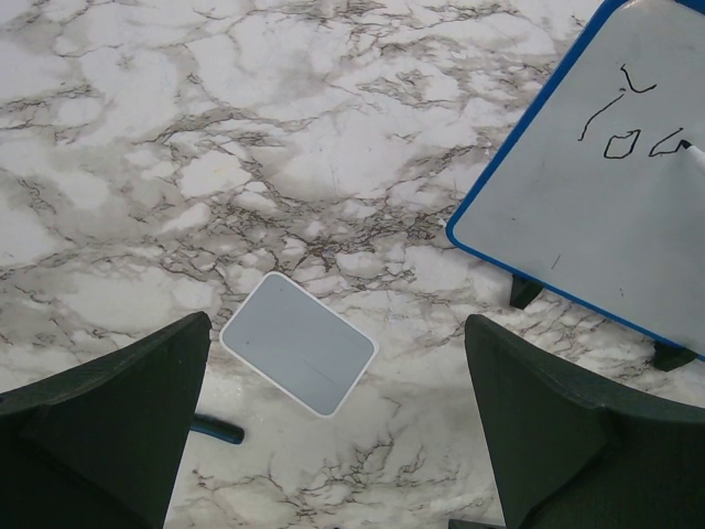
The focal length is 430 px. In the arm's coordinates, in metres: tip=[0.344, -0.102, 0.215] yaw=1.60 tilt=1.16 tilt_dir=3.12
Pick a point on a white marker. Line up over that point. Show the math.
White marker: at (686, 143)
Where the gripper would land: (316, 363)
Offset right in the image ≈ 0.189 m
Offset up in the image ≈ 0.106 m
Image right, in the arm's axes = (cos(yaw), sin(yaw)) = (cos(1.60), sin(1.60)) = (-0.029, 1.000)
Image up, in the arm's axes = (-sin(yaw), cos(yaw)) = (-1.000, -0.029)
Move = offset right · image right + offset up · image up = 0.189 · (-0.029, 1.000) + 0.106 · (-1.000, -0.029) = (-0.111, 0.186) m
New position = tip + move = (0.344, -0.102) + (-0.111, 0.186) = (0.233, 0.084) m
Length of the move = √((-0.111)² + 0.186²) = 0.217 m
Already lined up (within 0.02 m)? 0.217 ≥ 0.02, so no
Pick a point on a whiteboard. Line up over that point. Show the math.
Whiteboard: at (586, 204)
Where the gripper would land: (316, 363)
Offset right in the image ≈ 0.170 m
Offset up in the image ≈ 0.097 m
Image right, in the arm's axes = (cos(yaw), sin(yaw)) = (cos(1.60), sin(1.60)) = (-0.029, 1.000)
Image up, in the arm's axes = (-sin(yaw), cos(yaw)) = (-1.000, -0.029)
Move = offset right · image right + offset up · image up = 0.170 · (-0.029, 1.000) + 0.097 · (-1.000, -0.029) = (-0.102, 0.167) m
New position = tip + move = (0.344, -0.102) + (-0.102, 0.167) = (0.242, 0.065) m
Length of the move = √((-0.102)² + 0.167²) = 0.196 m
Already lined up (within 0.02 m)? 0.196 ≥ 0.02, so no
